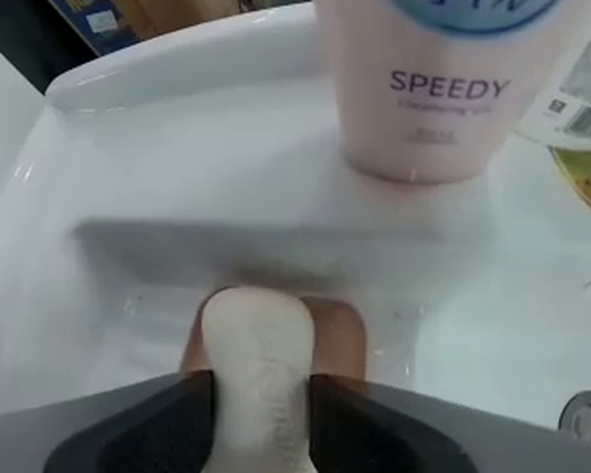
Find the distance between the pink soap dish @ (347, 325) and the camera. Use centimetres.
The camera is 12.5 cm from the pink soap dish @ (347, 325).
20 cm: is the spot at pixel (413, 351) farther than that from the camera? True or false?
False
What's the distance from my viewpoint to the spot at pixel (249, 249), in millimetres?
About 122 mm from the camera.
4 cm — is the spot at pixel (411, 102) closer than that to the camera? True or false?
False
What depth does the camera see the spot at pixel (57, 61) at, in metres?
Roughly 0.431 m from the viewpoint.
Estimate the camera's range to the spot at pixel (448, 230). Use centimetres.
Close to 10.0 cm.
